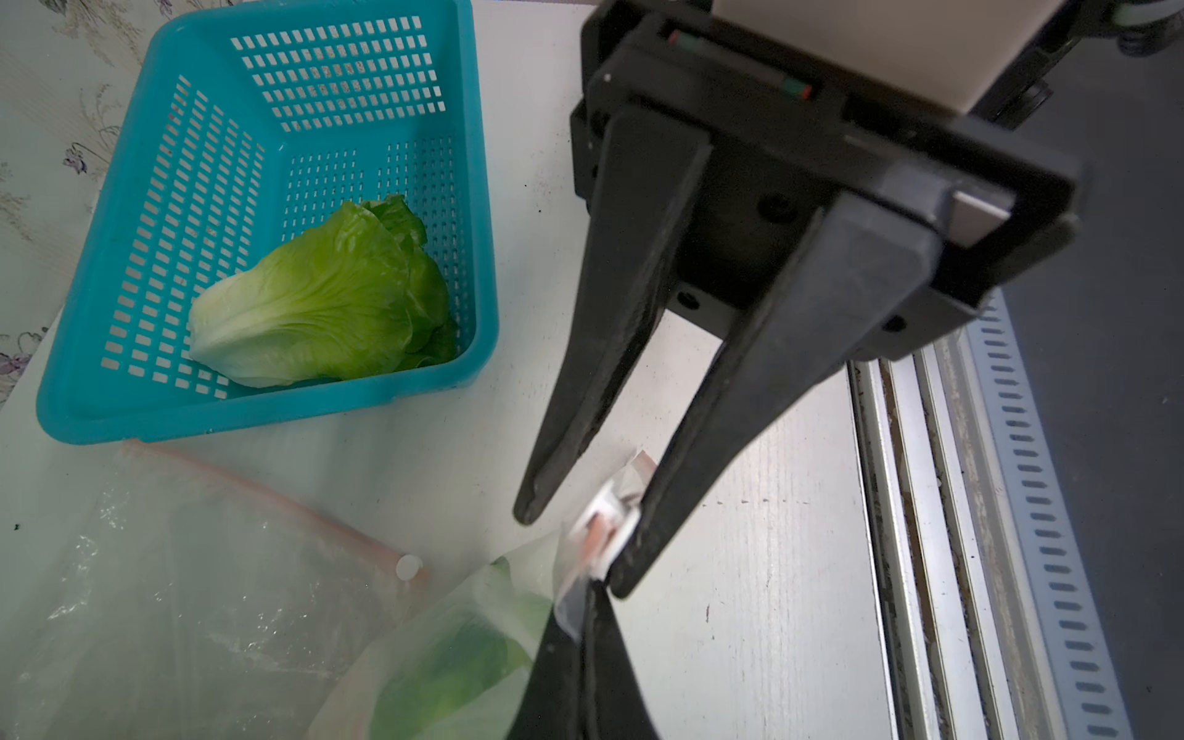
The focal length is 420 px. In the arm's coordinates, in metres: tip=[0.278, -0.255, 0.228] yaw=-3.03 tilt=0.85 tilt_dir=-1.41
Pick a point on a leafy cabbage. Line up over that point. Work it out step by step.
Leafy cabbage: pixel (339, 309)
Going straight down, the gripper lands at: (600, 561)
Gap right in the image: about -0.169 m
Gap up in the image: about 0.145 m
Image right, in the arm's axes = (cos(yaw), sin(yaw)) = (cos(-3.03), sin(-3.03)) = (-0.994, -0.111)
Image up, in the arm's axes = (-sin(yaw), cos(yaw)) = (0.111, -0.994)
Move = gap right * image right + gap up * image up = -0.169 * (-0.994, -0.111) + 0.145 * (0.111, -0.994) = (0.184, -0.125) m
Target = tip + move = (0.278, -0.255) + (0.184, -0.125) = (0.462, -0.380) m
Length of the move = sqrt(0.184^2 + (-0.125)^2) = 0.222 m
Lined up to begin with (within 0.02 m)? 0.222 >= 0.02, so no
